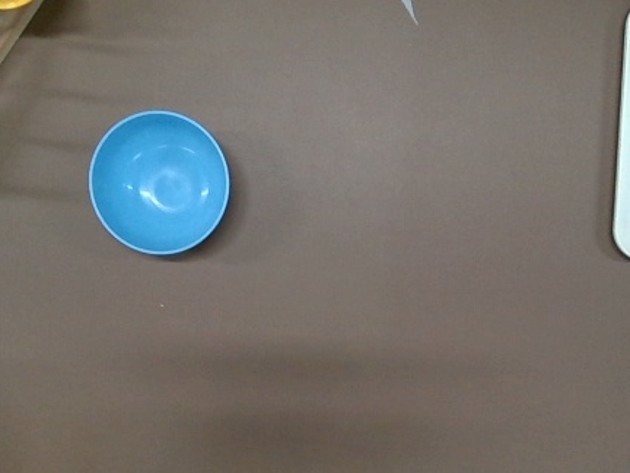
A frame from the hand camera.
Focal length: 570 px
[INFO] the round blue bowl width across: 13.3 centimetres
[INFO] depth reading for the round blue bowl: 57.4 centimetres
